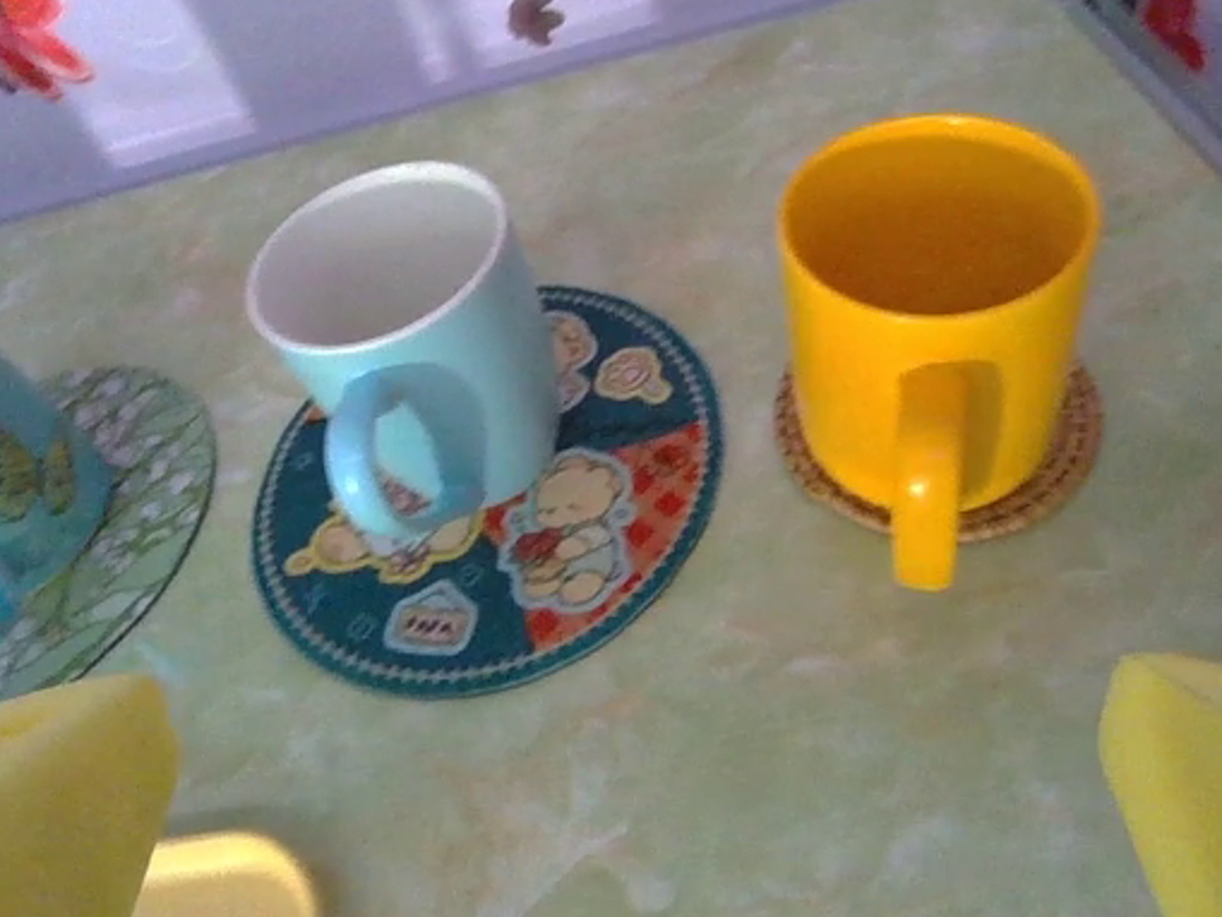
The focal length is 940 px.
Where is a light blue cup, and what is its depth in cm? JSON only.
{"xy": [409, 344], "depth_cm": 25.7}
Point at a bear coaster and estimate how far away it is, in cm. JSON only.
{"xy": [505, 524], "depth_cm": 33.2}
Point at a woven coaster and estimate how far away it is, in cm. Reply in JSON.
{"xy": [1062, 464], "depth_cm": 29.8}
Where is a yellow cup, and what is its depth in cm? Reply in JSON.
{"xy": [937, 284], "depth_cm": 29.7}
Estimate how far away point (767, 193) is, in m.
0.425
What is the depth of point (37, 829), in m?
0.074
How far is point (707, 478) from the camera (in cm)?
32.7
